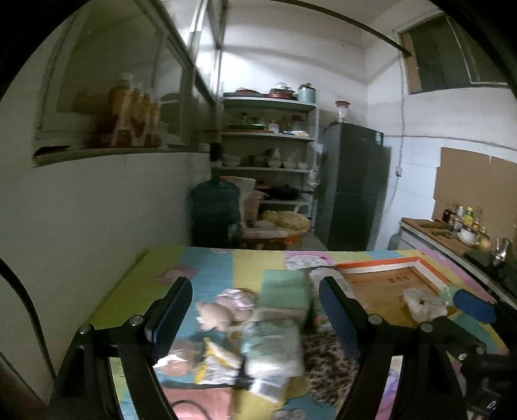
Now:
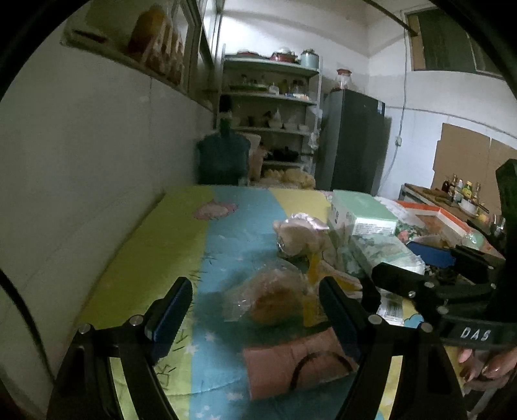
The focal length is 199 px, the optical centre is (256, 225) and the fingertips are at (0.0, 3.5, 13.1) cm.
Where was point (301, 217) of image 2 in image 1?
[228, 294]
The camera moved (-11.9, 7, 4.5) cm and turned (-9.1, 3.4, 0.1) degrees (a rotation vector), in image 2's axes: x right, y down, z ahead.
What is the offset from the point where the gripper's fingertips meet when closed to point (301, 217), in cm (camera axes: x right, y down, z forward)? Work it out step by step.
In image 1: (228, 294)
Lens distortion: small
Without the rotation = (228, 294) rotated by (9.1, -3.4, -0.1) degrees = (217, 261)
Shift in x = 217 − 301 = -84 px
Pixels from centre = 217 − 256 = -39 px
Depth = (focal length × move right − pixels from centre × move ahead) / shift = (199 × (-11.9) − (-39) × 4.5) / (-84) = (-2368.1 − (-175.5)) / (-84) = -2192.6 / (-84) = 26.1 cm
Right of the camera = (x − centre x) × depth / focal length = (301 − 256) × 26.1 / 199 = 5.9 cm
Down from the camera = (y − centre y) × depth / focal length = (217 − 225) × 26.1 / 199 = -1.0 cm
From the fingertips = (right, down, depth) − fingertips = (5.9, -1.0, 26.1) − (0.0, 3.5, 13.1) = (5.9, -4.5, 13.0) cm
Would closing now pinch that exact spot? no
